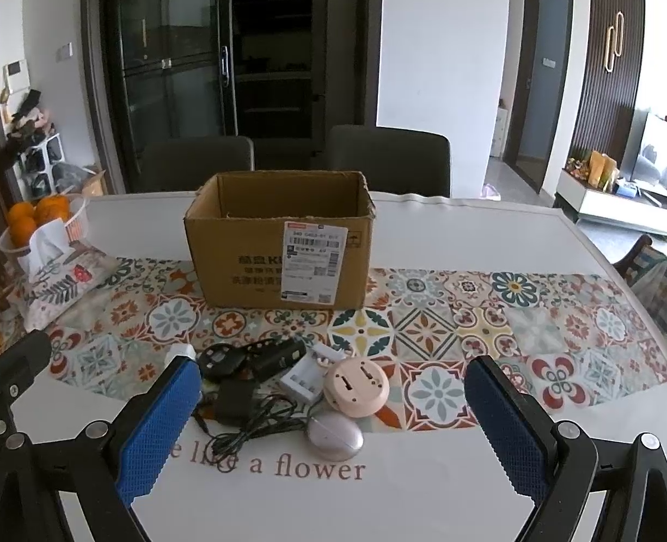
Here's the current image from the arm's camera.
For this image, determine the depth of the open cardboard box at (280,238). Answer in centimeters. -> 40.6 centimeters
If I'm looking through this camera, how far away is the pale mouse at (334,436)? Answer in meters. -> 0.310 meters
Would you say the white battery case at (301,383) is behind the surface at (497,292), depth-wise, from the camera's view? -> nope
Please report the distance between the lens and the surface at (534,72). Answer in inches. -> 109.2 inches
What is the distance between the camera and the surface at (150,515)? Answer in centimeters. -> 23.9 centimeters
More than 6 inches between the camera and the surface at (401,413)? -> yep
